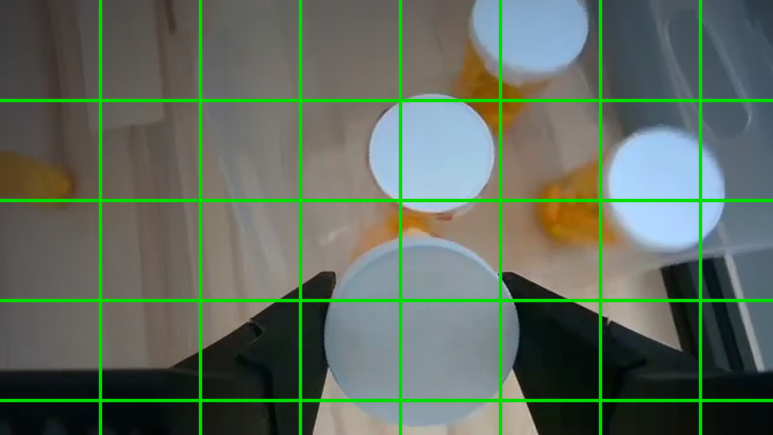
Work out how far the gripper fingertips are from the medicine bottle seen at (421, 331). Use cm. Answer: I estimate 2.4cm.
